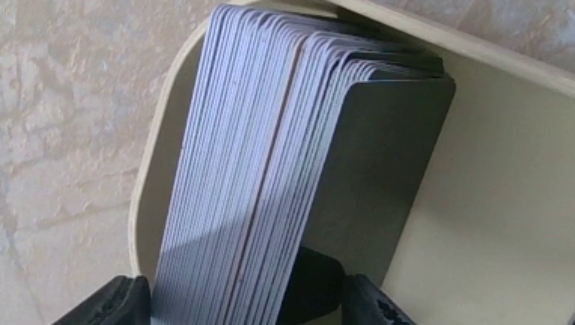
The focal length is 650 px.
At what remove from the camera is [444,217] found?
0.562 feet

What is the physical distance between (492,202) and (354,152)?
0.057 m

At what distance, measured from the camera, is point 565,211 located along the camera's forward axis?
15.6 cm

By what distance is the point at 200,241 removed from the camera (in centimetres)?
13.1

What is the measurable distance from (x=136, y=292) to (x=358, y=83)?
6.0 cm

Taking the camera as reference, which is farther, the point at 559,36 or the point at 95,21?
the point at 95,21

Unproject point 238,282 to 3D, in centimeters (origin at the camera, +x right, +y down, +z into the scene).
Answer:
(-1.0, 2.4, 12.7)

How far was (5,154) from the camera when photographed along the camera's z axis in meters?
0.261

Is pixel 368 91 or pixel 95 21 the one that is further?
pixel 95 21

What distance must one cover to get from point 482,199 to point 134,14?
12.9 cm

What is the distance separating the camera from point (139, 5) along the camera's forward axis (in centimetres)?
21.7

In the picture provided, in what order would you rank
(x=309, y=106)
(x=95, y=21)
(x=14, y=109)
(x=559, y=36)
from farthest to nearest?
(x=14, y=109)
(x=95, y=21)
(x=559, y=36)
(x=309, y=106)

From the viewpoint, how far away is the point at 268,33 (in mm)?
119

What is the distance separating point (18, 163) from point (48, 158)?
0.018 m

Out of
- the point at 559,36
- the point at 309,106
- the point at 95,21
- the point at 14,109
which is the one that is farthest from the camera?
the point at 14,109

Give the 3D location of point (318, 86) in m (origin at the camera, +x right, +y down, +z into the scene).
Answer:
(0.005, -0.013, 0.114)

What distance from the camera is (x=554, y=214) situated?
15.7 cm

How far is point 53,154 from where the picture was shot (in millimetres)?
246

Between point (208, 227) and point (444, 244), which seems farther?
point (444, 244)

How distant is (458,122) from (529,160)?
0.064 feet

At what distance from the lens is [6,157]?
10.27 inches

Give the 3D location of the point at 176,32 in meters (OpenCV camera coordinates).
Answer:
(-0.036, -0.042, 0.210)

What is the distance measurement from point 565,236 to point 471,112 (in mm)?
38
